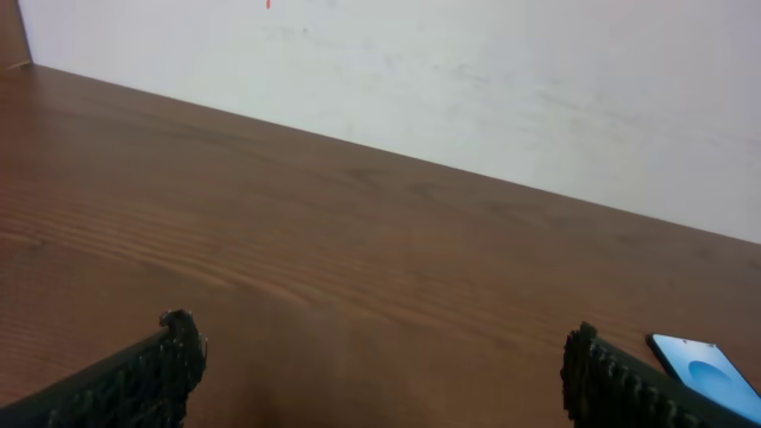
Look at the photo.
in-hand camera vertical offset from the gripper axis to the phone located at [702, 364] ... 21 cm down.
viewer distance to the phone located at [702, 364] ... 36 cm.
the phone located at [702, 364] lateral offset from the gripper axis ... 30 cm to the right.
